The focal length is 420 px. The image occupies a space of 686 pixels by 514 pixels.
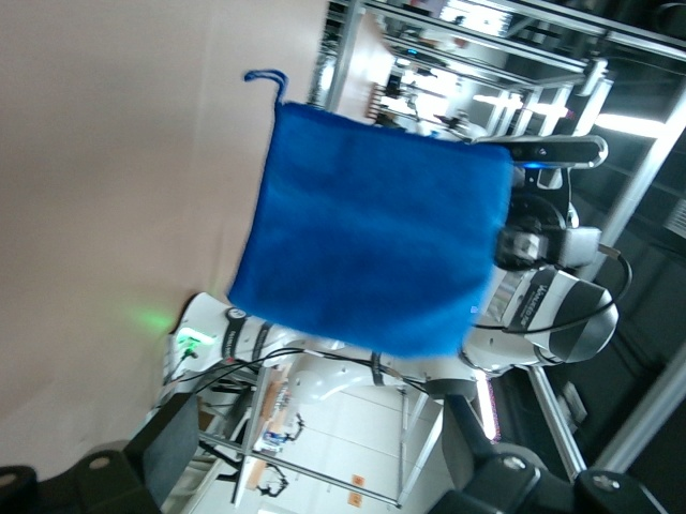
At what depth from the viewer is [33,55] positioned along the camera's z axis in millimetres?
414

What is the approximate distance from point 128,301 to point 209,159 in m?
0.34

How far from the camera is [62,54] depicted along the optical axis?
445mm

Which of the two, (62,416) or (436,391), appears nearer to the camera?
(62,416)

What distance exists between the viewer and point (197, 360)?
1001 millimetres

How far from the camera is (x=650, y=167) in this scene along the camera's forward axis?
4.455 feet

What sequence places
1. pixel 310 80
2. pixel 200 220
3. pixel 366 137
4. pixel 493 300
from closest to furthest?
pixel 366 137 < pixel 493 300 < pixel 200 220 < pixel 310 80

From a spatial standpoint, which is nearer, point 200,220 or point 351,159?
point 351,159

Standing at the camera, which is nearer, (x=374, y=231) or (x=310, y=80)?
(x=374, y=231)

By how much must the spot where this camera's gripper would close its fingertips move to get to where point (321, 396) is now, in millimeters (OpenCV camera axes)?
(-47, 244, 775)

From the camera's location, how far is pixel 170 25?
1.994ft

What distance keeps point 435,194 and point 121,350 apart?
724 millimetres

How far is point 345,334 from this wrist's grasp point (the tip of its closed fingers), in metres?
0.10

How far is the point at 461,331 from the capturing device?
26.2 cm

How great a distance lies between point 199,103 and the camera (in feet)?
2.50

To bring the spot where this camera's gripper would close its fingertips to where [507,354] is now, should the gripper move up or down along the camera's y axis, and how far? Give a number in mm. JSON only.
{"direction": "down", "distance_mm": 87}

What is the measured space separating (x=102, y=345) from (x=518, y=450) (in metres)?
0.68

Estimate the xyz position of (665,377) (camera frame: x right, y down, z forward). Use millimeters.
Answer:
(744, 271, 960)

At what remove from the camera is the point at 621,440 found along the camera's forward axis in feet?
3.40

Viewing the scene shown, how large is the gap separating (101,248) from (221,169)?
401mm

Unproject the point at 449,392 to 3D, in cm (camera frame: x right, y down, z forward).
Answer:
(20.1, 25.4, 80.4)

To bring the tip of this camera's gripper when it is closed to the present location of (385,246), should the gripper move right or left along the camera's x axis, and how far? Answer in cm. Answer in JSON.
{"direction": "right", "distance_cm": 3.5}

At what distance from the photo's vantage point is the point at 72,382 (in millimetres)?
646

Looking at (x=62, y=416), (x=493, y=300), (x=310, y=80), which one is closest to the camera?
(x=493, y=300)

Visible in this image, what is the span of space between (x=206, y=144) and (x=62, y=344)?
453 millimetres

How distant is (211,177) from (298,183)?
72.1 centimetres

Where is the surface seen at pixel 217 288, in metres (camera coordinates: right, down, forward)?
(-0.369, 0.077, 1.187)
